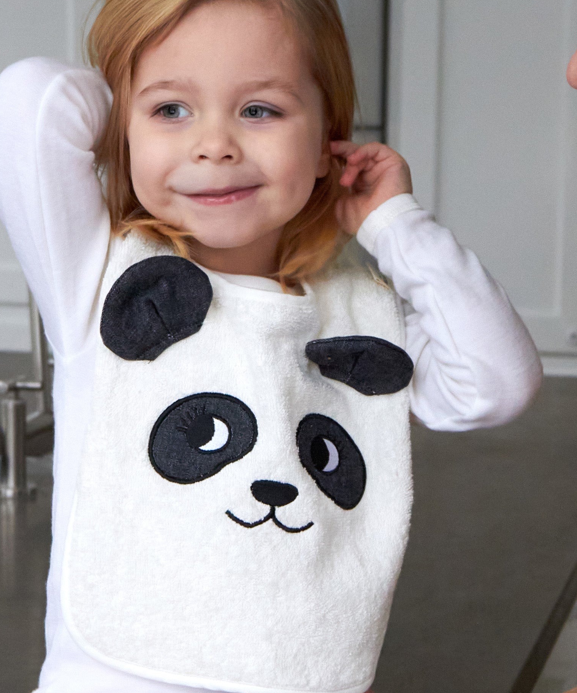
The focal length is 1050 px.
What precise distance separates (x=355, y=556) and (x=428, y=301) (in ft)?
0.69

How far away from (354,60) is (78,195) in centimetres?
221

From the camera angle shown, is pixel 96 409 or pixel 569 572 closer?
pixel 96 409

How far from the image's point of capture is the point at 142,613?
2.55ft

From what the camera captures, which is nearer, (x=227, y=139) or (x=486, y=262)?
(x=227, y=139)

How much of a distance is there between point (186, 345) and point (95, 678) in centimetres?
26

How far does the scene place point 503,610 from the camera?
1.07m

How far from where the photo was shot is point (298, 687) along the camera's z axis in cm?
77

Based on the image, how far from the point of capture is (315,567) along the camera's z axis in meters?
0.79

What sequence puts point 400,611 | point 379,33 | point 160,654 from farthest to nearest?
point 379,33
point 400,611
point 160,654

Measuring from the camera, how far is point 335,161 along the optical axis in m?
0.94

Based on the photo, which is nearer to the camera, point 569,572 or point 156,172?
point 156,172

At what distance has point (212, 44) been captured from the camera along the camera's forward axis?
80 cm

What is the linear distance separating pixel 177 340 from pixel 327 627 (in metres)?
0.25

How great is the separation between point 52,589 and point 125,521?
9cm

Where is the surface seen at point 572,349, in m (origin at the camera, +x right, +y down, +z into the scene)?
(0.79, 0.01, 2.92)

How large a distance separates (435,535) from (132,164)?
645mm

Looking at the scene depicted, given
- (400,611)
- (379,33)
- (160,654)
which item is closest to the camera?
(160,654)

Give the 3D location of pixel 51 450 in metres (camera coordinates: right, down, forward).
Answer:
(-0.38, 0.17, 1.70)

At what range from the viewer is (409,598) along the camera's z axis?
1.10 m

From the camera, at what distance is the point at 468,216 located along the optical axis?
2928 millimetres

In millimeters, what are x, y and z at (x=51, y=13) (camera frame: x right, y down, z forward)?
(-681, -957, 2989)

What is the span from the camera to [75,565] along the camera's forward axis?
2.59ft
